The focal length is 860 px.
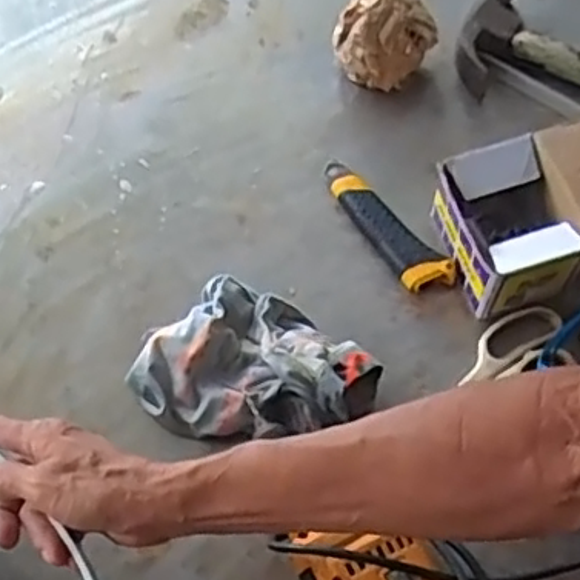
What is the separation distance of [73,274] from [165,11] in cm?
30.4

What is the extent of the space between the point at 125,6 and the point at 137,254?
289 millimetres

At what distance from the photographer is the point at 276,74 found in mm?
848

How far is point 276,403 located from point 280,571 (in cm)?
12.8

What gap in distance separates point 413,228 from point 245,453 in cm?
36.8

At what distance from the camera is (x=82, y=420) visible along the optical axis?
708 millimetres

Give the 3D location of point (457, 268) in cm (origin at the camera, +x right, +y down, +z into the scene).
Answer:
(14.0, -1.7, 73.5)

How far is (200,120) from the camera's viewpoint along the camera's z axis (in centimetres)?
83.5

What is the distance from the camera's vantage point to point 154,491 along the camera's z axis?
47.5 cm

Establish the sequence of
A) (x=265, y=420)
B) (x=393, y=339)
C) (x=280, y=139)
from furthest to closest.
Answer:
(x=280, y=139)
(x=393, y=339)
(x=265, y=420)

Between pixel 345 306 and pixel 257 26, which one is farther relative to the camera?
pixel 257 26

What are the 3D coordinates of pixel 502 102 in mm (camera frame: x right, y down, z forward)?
(196, -172, 828)

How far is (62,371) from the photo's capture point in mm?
708

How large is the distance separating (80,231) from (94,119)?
124 mm

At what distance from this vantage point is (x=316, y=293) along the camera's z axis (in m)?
0.74

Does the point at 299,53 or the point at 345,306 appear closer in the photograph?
the point at 345,306

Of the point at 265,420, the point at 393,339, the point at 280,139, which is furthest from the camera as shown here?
the point at 280,139

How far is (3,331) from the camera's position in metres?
0.73

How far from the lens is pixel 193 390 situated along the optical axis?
675 mm

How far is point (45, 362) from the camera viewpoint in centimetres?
71.3

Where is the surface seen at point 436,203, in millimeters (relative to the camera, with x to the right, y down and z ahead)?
(123, -71, 742)

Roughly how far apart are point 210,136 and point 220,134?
1.0 centimetres

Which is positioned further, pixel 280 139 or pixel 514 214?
pixel 280 139
